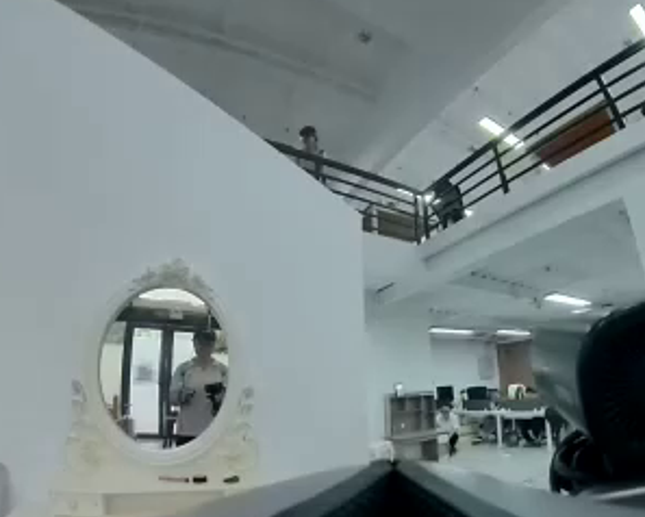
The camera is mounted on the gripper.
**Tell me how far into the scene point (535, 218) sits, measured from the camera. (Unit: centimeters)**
About 234.4cm.

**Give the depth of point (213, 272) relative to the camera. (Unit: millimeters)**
About 1236mm.

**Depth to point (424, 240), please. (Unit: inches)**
About 137.9in.

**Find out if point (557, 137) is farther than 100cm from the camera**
Yes.

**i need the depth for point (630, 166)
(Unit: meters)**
About 1.599m.

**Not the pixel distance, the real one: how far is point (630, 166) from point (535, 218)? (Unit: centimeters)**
About 86.4cm.

